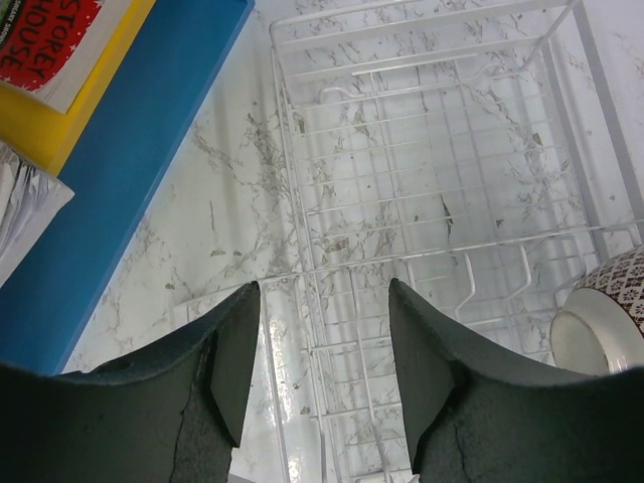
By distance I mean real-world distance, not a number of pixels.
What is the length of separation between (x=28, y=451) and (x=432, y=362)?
2.80 inches

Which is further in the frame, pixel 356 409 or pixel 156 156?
pixel 156 156

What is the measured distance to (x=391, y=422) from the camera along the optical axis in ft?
1.26

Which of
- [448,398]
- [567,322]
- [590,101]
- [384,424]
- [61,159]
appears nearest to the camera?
[448,398]

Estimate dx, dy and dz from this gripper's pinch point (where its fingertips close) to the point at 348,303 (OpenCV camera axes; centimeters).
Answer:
(2.3, 4.3, 25.3)

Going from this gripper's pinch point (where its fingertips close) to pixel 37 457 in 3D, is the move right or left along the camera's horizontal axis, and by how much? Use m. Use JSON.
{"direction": "left", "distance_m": 0.028}

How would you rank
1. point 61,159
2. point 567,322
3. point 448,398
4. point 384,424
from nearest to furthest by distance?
point 448,398 < point 567,322 < point 61,159 < point 384,424

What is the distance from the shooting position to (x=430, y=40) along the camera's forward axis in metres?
0.44

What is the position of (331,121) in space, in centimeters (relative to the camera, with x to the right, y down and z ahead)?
(0.4, -13.3, 43.1)

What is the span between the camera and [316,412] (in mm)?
388

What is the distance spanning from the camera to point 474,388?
2.49 inches

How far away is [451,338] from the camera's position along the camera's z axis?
0.296ft

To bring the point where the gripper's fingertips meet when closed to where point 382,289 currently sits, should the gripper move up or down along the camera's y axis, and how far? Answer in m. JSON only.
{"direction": "down", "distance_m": 0.029}

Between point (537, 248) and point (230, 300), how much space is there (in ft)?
1.21

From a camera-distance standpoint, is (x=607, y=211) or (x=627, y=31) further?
(x=627, y=31)

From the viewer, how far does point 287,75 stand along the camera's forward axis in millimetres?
442

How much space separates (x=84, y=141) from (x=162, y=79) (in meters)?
0.11

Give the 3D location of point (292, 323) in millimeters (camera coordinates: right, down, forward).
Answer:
(-36, 82, 403)

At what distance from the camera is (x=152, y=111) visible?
0.43 metres

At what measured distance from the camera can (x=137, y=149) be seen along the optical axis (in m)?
0.43

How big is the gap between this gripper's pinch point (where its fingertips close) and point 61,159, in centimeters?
26.3

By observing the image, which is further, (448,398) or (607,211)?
(607,211)

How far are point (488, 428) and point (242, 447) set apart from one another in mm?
390

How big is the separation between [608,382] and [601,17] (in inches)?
21.45

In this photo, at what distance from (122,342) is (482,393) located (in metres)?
0.43

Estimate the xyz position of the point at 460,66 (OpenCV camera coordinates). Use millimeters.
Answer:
(146, -194, 431)

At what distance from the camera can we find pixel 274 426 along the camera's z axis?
391mm
